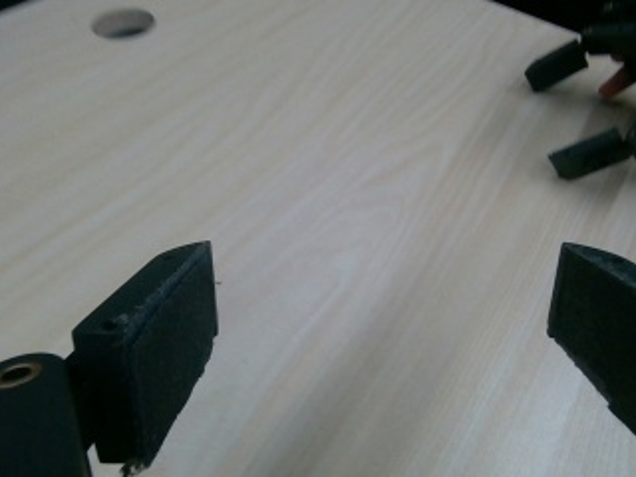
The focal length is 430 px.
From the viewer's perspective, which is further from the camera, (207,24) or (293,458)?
(207,24)

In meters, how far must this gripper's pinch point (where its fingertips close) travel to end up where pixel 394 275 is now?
0.121

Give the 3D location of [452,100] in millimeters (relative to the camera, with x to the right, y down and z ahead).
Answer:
(102, -105, 320)

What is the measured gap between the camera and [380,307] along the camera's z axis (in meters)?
0.219

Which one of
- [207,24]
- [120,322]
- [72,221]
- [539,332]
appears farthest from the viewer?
[207,24]

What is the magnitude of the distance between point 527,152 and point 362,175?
0.120 m

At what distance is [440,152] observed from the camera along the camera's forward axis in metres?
0.287

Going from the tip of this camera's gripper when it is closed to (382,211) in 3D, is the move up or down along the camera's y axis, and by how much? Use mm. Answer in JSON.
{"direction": "up", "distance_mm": 24}

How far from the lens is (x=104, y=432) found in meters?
0.067

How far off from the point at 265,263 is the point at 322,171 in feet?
0.248

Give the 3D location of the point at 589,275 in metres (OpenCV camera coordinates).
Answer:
(0.053, 0.007, 0.080)

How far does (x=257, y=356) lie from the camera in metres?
0.204

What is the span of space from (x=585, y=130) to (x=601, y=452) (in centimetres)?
22.5

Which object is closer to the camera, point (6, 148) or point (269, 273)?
point (269, 273)

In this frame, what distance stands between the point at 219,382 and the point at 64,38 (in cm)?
31.6

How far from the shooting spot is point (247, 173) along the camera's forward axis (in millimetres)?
272

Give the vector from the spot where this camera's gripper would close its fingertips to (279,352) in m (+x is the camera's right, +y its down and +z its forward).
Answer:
(-0.035, 0.046, 0.093)

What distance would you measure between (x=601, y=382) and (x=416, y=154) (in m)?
0.225

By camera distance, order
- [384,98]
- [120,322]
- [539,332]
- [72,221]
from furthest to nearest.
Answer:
[384,98], [72,221], [539,332], [120,322]

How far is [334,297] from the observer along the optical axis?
0.730 feet

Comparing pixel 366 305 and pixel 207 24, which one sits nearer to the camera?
pixel 366 305

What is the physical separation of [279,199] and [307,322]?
0.081 m

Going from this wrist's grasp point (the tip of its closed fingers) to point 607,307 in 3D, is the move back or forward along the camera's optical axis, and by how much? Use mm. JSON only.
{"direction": "back", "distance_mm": 36}

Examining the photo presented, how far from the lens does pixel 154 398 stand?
7.0cm

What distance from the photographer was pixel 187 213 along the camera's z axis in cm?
25.3

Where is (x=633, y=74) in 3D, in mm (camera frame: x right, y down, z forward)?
(229, -119, 296)

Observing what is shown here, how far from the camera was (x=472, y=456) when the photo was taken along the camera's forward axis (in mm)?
180
